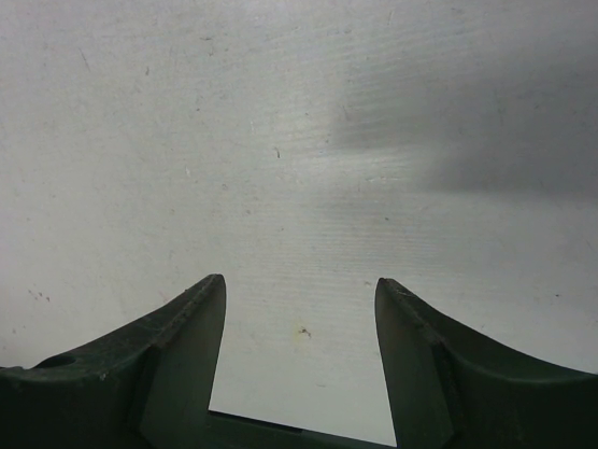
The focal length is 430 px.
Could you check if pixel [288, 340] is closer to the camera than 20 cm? no
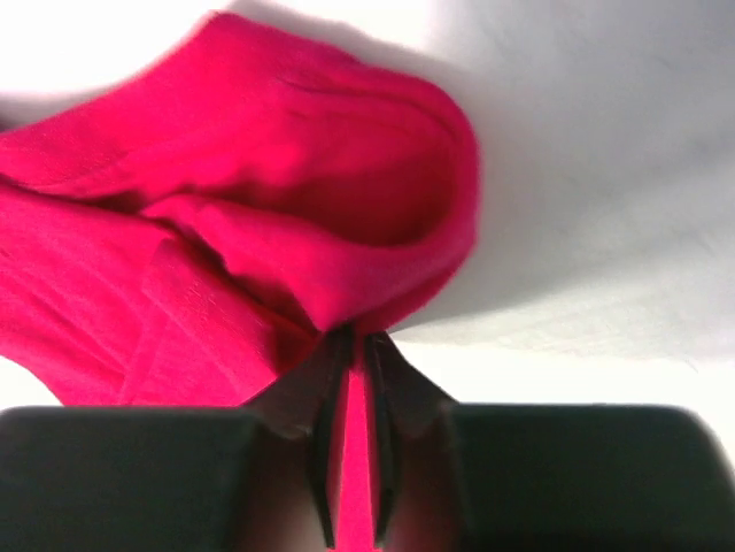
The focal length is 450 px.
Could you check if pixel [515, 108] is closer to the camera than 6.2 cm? no
